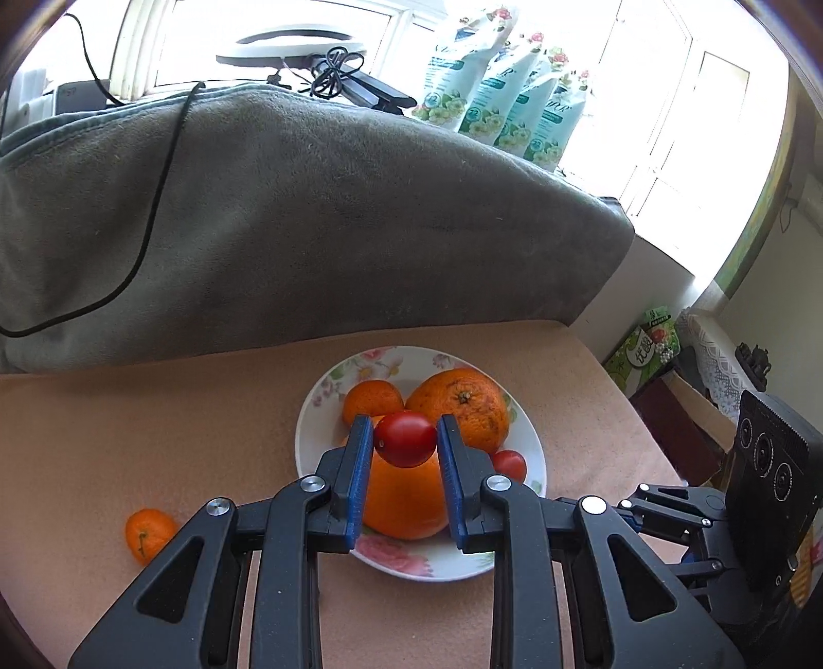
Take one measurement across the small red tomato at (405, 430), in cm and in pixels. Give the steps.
Actual span ≈ 2.3 cm
Edges: (405, 410), (405, 468)
Span in the image = 468 - 410 = 58 px
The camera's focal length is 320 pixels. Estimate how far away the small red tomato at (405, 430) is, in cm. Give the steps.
Distance from the camera = focal length · actual span / span in the image = 320 · 2.3 / 58 = 12.7 cm
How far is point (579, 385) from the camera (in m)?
0.341
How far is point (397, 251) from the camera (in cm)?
21.8
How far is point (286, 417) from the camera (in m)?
0.210
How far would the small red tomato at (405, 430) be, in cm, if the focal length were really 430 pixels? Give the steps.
Distance from the camera = focal length · actual span / span in the image = 430 · 2.3 / 58 = 17.1 cm
